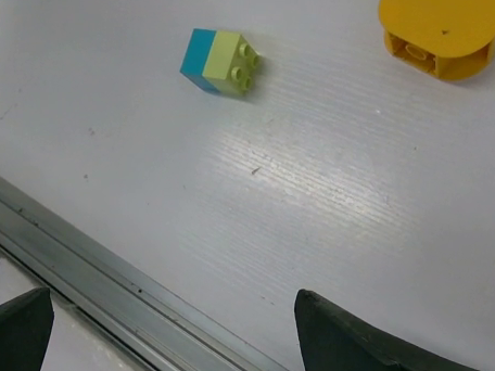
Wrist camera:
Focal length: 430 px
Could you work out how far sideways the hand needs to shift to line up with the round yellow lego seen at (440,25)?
It's 13.5 cm to the right.

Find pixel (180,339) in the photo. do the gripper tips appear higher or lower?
The gripper tips are higher in the photo.

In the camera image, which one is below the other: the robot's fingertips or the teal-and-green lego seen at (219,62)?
In the camera image, the robot's fingertips are below the teal-and-green lego seen at (219,62).

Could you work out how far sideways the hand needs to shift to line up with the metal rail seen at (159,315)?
It's 1.8 cm to the left.

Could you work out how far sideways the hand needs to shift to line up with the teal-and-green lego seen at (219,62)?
It's 2.5 cm to the right.

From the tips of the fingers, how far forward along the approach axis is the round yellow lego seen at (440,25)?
Around 14.8 cm forward.

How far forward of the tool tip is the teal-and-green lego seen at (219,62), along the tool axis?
Roughly 19.5 cm.

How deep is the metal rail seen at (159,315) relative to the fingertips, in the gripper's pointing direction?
Around 9.2 cm to go.

